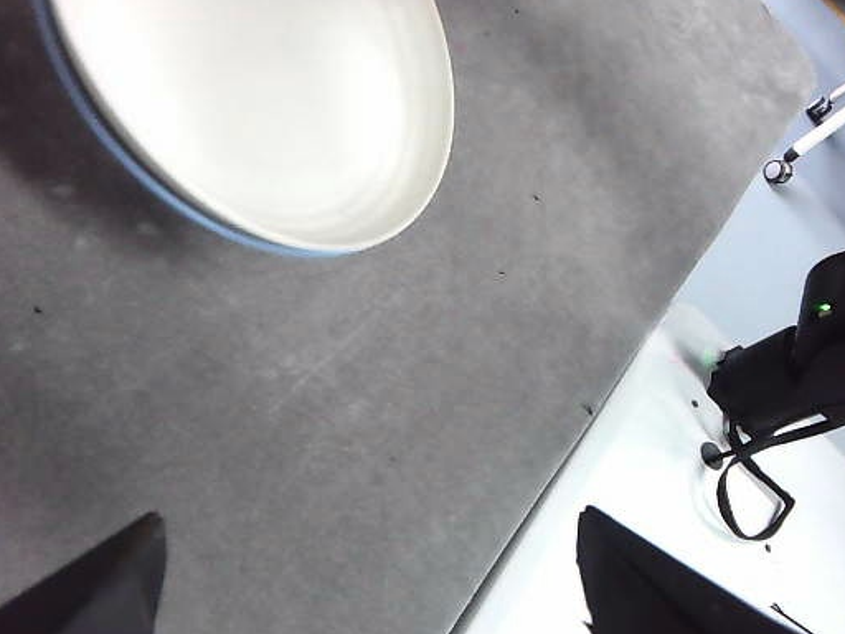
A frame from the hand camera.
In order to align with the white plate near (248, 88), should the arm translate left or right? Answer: Left
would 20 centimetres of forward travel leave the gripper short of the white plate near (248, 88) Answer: Yes
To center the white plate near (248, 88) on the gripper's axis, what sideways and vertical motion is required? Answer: Left 6.0 centimetres and up 6.3 centimetres
